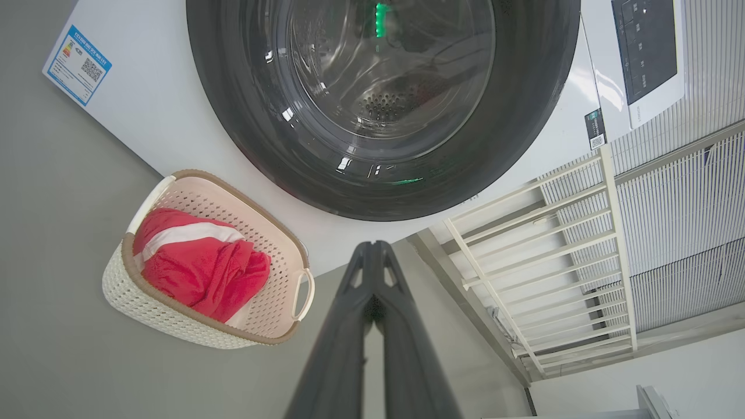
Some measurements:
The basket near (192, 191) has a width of 28.5 cm.
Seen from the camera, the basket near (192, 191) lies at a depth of 46.6 cm.
